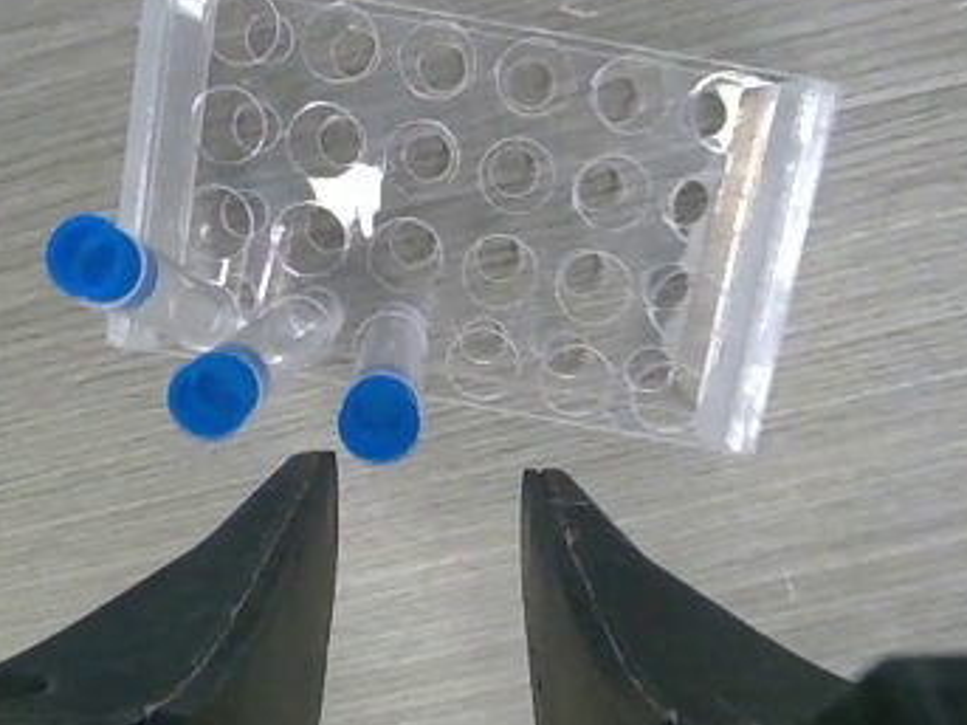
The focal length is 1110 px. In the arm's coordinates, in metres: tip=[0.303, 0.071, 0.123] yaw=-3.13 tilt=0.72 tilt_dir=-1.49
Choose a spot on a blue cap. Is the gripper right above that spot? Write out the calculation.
Blue cap: at (379, 413)
Going straight down, the gripper lands at: (459, 368)
Error right in the image: about -0.008 m
Error up in the image: about 0.007 m (measured in the arm's xy plane; from this camera angle, the point appears below the landing spot)
Image right, in the arm's axes = (cos(yaw), sin(yaw)) = (cos(-3.13), sin(-3.13)) = (-1.000, -0.012)
Image up, in the arm's axes = (-sin(yaw), cos(yaw)) = (0.012, -1.000)
Move = error right * image right + error up * image up = -0.008 * (-1.000, -0.012) + 0.007 * (0.012, -1.000) = (0.008, -0.007) m
New position = tip + move = (0.303, 0.071) + (0.008, -0.007) = (0.311, 0.064) m
Length of the move = sqrt(0.008^2 + (-0.007)^2) = 0.011 m
Lined up (within 0.02 m)? 0.011 < 0.02, so yes
